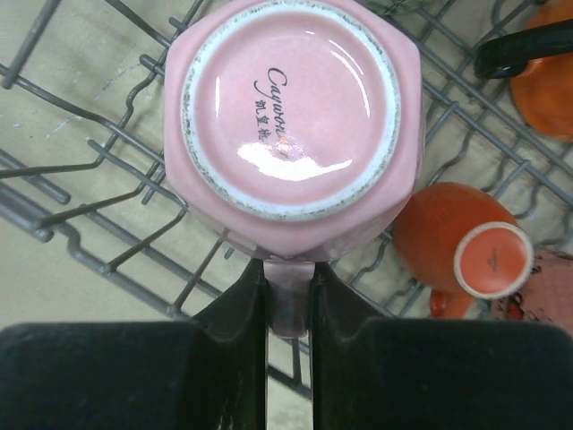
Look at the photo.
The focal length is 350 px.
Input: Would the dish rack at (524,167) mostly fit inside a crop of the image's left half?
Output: No.
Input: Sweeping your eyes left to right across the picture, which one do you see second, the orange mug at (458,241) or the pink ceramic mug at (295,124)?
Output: The orange mug.
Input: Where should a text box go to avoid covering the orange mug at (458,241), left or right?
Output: Left.
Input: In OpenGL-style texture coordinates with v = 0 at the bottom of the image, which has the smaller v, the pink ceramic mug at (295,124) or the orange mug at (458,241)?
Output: The orange mug.
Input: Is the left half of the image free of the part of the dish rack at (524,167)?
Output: Yes.
